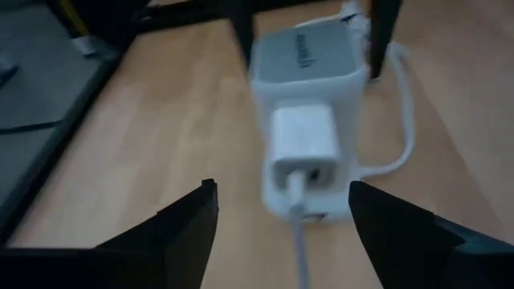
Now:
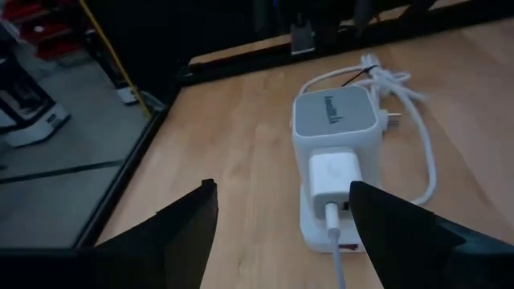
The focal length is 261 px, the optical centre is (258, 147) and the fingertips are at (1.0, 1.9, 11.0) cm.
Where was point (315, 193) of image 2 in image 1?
[278, 156]
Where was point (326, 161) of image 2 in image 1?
[293, 116]
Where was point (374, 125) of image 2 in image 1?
[356, 71]
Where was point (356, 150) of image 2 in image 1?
[332, 103]
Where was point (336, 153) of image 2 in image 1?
[306, 106]
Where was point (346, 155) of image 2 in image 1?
[319, 109]
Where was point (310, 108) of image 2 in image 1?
[278, 49]
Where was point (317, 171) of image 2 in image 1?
[282, 129]
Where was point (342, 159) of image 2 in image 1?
[313, 114]
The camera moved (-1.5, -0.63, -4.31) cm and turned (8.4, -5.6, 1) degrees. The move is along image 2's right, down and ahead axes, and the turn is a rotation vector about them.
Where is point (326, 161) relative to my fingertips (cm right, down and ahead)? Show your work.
Match in image 1: (293, 116)
Lens distortion: small
Without the rotation = (293, 116) rotated by (-8.4, 5.6, -1) degrees = (319, 153)
Parallax in y = 153 − 161 = -8 px, too small to triangulate
Depth ≈ 17.5 cm
Right of the camera = (x − centre x) × depth / focal length = (326 − 258) × 17.5 / 261 = 4.6 cm
Down from the camera = (y − centre y) × depth / focal length = (161 − 147) × 17.5 / 261 = 0.9 cm
Offset = (right, down, depth) − fingertips = (4.6, 0.9, 17.5) − (1.0, 1.9, 11.0) = (3.6, -1.0, 6.5) cm
If I closed now, would that point be between the fingertips? no
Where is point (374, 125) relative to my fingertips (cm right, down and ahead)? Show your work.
Match in image 1: (356, 71)
Lens distortion: small
Without the rotation = (356, 71) rotated by (-8.4, 5.6, -1) degrees = (382, 107)
Parallax in y = 107 − 125 = -18 px
Pixels from centre = 107 − 147 = -40 px
Depth = (focal length × move down − pixels from centre × move ahead) / parallax = (261 × (-0.63) − (-40) × (-4.31)) / (-18) = (-164.43 − 172.4) / (-18) = -336.83 / (-18) = 18.7 cm
Right of the camera = (x − centre x) × depth / focal length = (374 − 258) × 18.7 / 261 = 8.3 cm
Down from the camera = (y − centre y) × depth / focal length = (125 − 147) × 18.7 / 261 = -1.6 cm
Offset = (right, down, depth) − fingertips = (8.3, -1.6, 18.7) − (1.0, 1.9, 11.0) = (7.3, -3.5, 7.7) cm
If I closed now, would that point be between the fingertips? no
